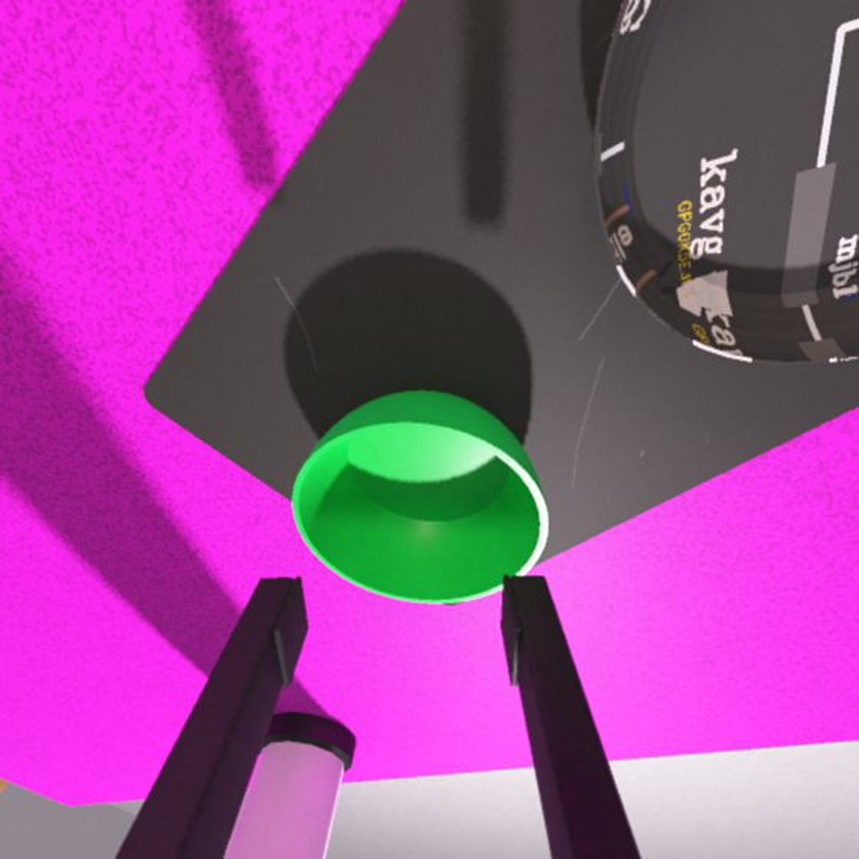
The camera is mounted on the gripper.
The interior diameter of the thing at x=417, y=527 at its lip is 9.9 centimetres.
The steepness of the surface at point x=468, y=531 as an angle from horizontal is 64 deg.
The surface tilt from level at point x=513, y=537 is 77 deg.
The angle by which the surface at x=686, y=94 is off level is 0 deg.
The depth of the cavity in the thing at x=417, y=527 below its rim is 4.0 centimetres.
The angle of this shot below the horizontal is 54 deg.
